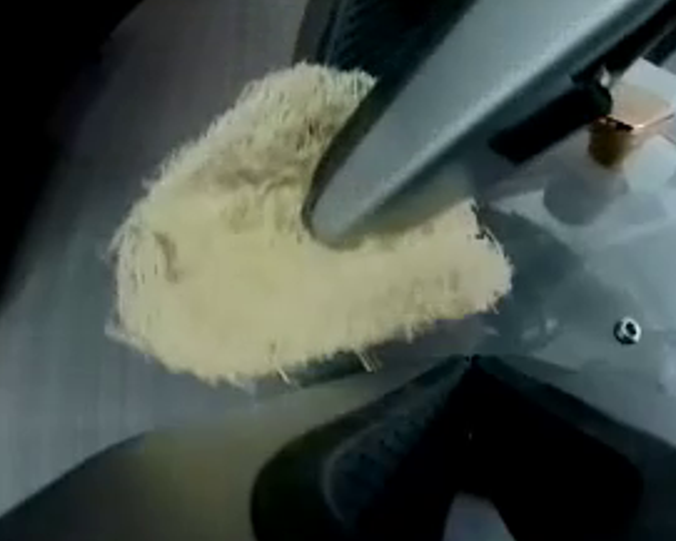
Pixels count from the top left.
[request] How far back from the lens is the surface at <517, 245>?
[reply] 16.6 cm from the camera.
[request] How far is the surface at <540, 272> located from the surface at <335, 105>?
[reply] Looks like 12.0 cm.
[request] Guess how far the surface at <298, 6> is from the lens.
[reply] Its depth is about 40.8 cm.
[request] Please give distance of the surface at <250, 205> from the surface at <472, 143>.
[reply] About 6.3 cm.
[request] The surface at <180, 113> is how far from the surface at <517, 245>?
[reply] 22.3 cm or so.
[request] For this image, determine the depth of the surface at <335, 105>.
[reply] Around 9.5 cm.
